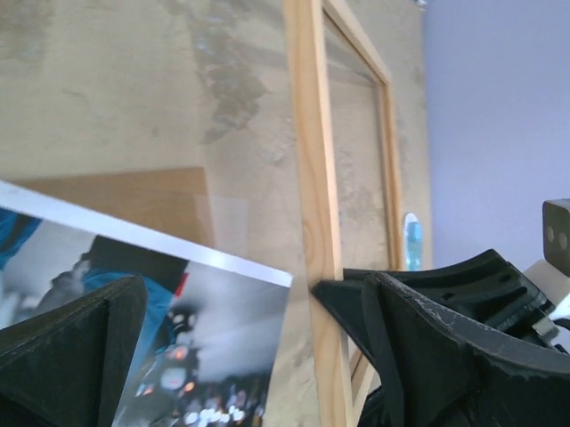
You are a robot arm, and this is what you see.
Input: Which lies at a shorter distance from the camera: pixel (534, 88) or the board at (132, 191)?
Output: board at (132, 191)
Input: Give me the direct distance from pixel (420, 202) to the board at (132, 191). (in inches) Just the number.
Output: 23.9
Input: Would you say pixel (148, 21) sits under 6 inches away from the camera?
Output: no
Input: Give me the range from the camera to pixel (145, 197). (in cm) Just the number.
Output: 32.2
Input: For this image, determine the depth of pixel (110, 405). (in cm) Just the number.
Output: 11.6
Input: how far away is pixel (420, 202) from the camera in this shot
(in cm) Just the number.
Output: 77.2
